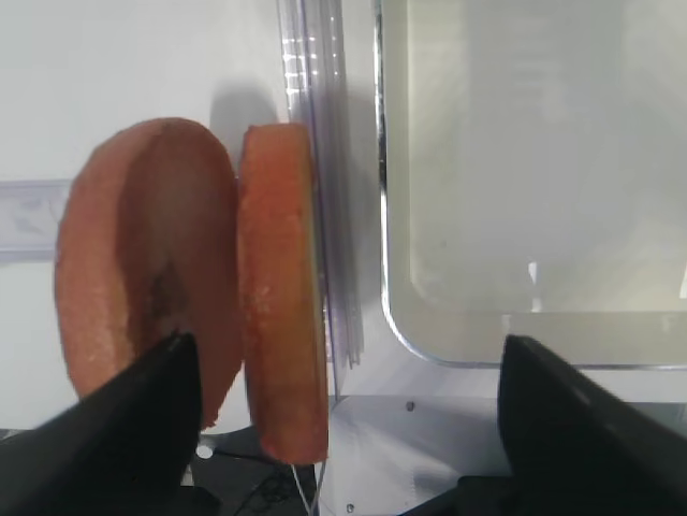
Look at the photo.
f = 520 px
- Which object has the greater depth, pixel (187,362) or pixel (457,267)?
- pixel (457,267)
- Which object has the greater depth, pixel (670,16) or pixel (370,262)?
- pixel (370,262)
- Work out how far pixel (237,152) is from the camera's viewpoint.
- 20.2 centimetres
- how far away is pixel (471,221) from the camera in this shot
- 20.3 centimetres
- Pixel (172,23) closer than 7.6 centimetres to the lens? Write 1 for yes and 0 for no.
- 0
